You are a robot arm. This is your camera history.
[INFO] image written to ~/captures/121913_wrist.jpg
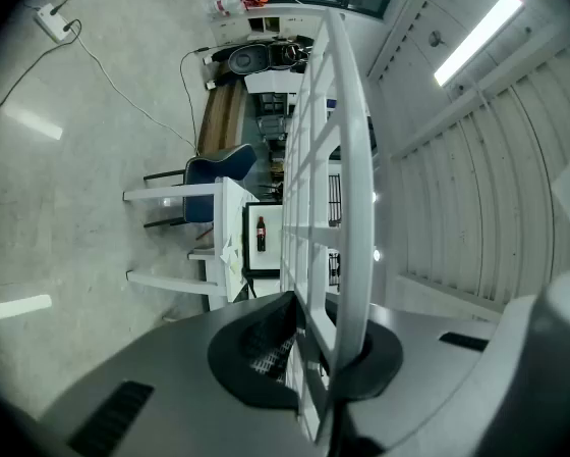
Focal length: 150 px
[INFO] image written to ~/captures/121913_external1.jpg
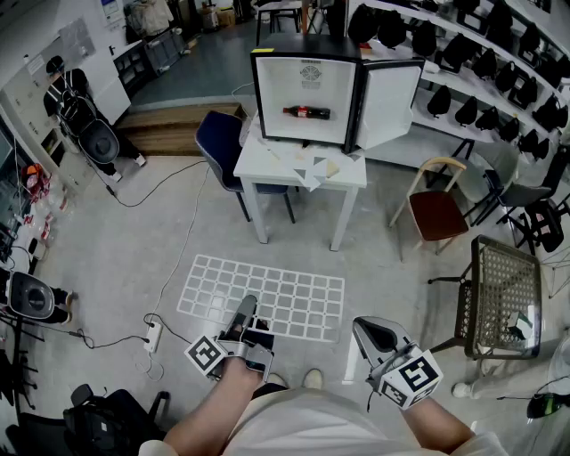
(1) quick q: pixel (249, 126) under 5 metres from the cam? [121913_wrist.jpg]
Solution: yes
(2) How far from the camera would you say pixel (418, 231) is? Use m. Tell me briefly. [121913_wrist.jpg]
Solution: 1.69 metres or so.
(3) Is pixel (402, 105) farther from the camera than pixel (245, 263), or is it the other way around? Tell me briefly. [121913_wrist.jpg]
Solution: Pixel (402, 105) is farther.
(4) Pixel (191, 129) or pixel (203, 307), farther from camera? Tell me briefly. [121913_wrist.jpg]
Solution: Pixel (203, 307), by depth.
